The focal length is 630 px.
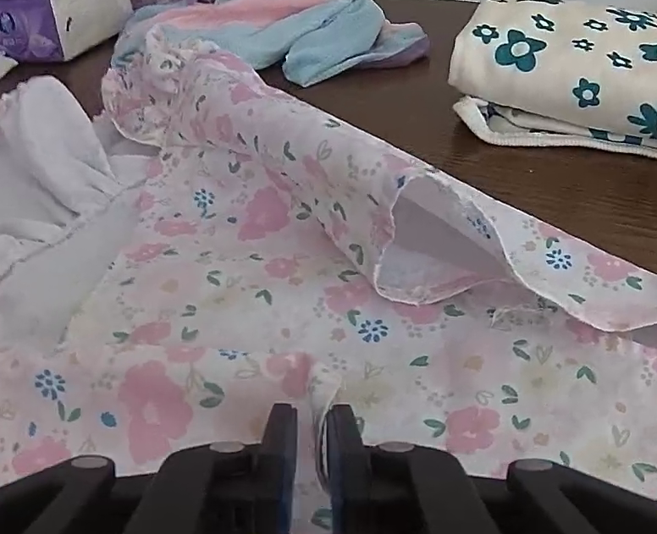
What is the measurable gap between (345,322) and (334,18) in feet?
1.011

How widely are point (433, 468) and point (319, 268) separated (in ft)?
0.409

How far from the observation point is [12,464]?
163mm

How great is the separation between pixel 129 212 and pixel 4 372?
113mm

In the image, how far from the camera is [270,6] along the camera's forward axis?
454mm

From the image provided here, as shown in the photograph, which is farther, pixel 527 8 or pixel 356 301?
pixel 527 8

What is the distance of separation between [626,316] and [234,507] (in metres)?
0.139

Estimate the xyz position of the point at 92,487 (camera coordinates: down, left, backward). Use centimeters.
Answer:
(3.0, 3.2, -7.7)

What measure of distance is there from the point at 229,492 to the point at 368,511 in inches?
0.80

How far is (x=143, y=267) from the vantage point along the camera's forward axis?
0.238 metres

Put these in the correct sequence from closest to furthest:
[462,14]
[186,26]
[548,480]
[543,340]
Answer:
1. [548,480]
2. [543,340]
3. [186,26]
4. [462,14]

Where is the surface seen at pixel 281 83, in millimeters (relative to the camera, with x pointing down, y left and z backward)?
(-121, 31, -405)

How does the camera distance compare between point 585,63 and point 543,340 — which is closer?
point 543,340

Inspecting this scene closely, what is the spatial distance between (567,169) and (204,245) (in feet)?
0.592

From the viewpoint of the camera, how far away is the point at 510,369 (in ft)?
0.582

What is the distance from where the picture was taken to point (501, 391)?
0.173 meters

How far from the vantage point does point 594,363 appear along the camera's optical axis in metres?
0.175

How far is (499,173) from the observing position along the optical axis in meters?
0.297

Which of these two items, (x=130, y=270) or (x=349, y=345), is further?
(x=130, y=270)

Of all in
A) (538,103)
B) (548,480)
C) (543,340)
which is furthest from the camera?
(538,103)

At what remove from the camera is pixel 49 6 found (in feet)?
1.520

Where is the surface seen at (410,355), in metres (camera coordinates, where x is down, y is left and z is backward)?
(0.025, -0.024, -0.181)

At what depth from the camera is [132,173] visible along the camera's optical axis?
30.6 centimetres
